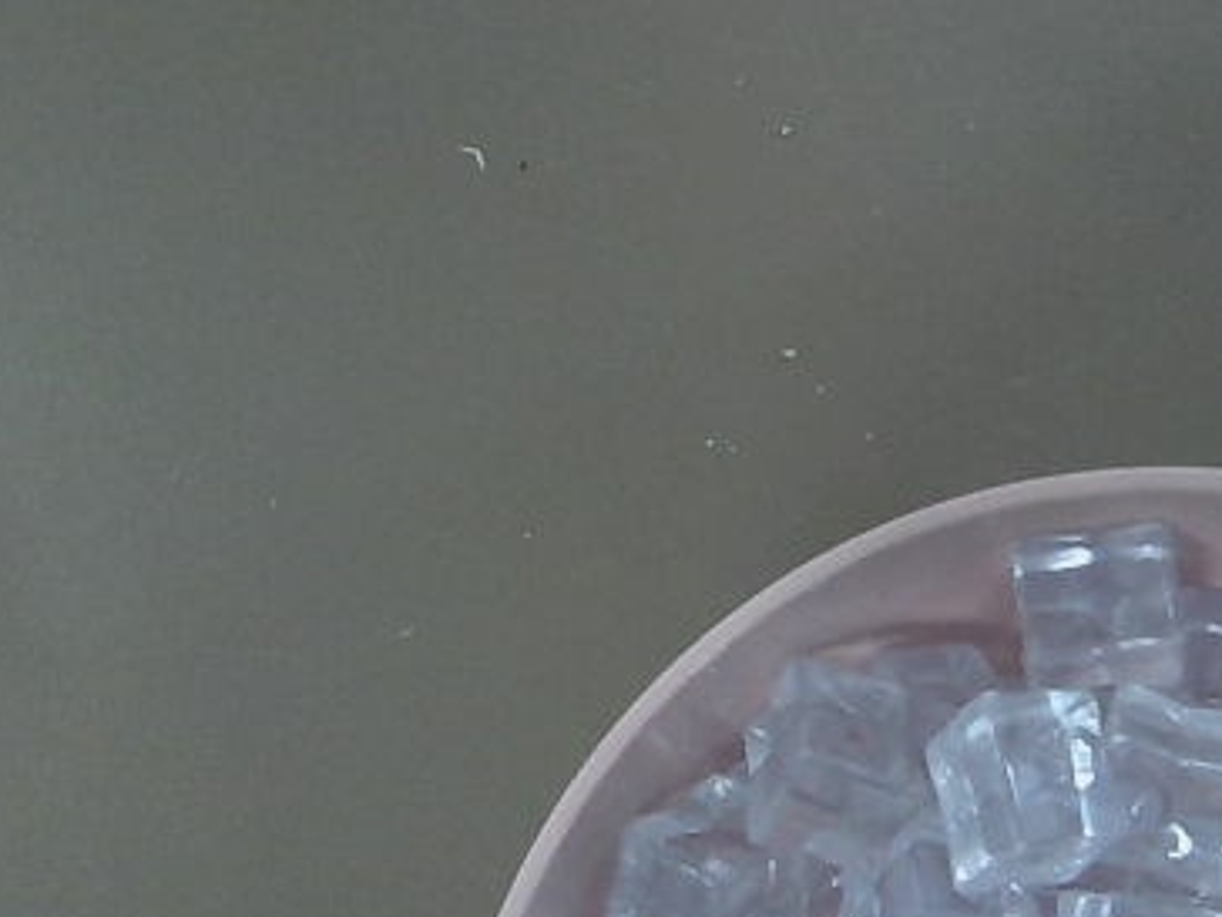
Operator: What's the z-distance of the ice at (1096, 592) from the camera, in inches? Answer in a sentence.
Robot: The ice at (1096, 592) sits about 9.3 inches away.
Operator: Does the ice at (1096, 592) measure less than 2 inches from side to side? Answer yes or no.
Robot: yes
